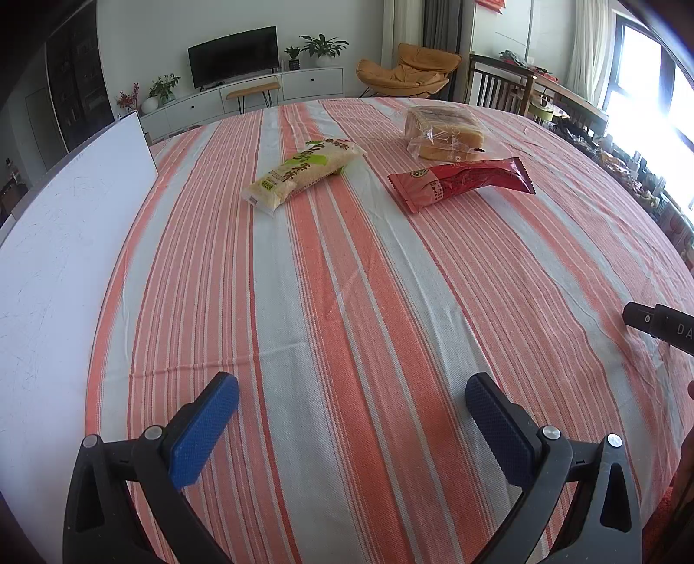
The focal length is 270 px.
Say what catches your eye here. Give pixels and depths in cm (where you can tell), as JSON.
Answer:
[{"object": "striped tablecloth", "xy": [347, 282], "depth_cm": 14.6}, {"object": "red foil packet", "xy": [459, 180], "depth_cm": 17.4}, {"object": "white board", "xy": [65, 243]}]

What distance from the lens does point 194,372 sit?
11.3 cm

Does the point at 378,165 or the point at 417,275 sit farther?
the point at 378,165

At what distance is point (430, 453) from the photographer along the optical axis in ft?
0.306

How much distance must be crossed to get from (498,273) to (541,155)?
1.108ft

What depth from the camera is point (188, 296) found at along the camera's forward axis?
14.1cm

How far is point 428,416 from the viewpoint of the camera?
10.3cm

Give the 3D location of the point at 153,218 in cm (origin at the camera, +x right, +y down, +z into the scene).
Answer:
(-18.7, -7.6, 19.5)

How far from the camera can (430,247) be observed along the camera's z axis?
0.162 m

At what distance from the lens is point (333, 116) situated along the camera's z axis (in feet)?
1.094

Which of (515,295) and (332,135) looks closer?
(515,295)

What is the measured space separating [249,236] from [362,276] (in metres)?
0.084

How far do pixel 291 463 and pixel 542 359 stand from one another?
134 mm

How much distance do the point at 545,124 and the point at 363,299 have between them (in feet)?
6.961

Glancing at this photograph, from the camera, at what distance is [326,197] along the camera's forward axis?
0.640ft

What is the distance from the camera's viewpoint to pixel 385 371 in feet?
0.380

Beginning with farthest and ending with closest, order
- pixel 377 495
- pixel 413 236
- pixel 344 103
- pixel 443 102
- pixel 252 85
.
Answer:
1. pixel 252 85
2. pixel 443 102
3. pixel 344 103
4. pixel 413 236
5. pixel 377 495

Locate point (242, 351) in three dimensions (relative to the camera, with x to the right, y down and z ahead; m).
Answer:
(-0.053, 0.026, 0.121)
